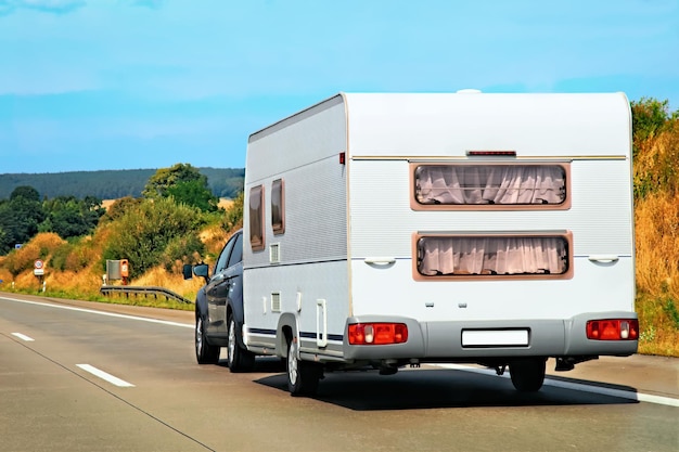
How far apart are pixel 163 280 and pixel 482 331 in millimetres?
50867

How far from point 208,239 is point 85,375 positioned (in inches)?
1981

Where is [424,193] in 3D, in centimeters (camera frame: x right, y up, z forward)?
(76, 29, 1181)

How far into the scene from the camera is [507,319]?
11.8 meters

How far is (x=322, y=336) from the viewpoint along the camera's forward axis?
1225cm

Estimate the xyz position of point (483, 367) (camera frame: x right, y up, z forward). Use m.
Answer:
(1.83, -1.80, 16.78)

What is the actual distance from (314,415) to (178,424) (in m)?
1.28

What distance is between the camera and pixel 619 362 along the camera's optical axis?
647 inches

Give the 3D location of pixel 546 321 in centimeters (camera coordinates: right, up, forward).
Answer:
(185, -85, 1181)

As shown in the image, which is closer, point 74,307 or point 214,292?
point 214,292

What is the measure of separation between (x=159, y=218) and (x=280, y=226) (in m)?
57.1

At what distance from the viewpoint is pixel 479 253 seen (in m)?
11.9

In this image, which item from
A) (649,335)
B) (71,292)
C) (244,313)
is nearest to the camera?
(244,313)

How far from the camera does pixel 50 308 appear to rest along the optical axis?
4631cm

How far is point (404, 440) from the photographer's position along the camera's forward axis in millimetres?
9977

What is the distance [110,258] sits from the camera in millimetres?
70750

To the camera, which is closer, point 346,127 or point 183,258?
point 346,127

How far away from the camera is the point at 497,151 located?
11945 mm

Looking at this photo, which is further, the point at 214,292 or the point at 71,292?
the point at 71,292

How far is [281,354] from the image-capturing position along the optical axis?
13703 millimetres

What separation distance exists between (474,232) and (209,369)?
23.0 ft

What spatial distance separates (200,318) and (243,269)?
3.78 metres

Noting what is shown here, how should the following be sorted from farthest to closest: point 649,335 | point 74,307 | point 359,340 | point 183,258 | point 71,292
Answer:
1. point 71,292
2. point 183,258
3. point 74,307
4. point 649,335
5. point 359,340
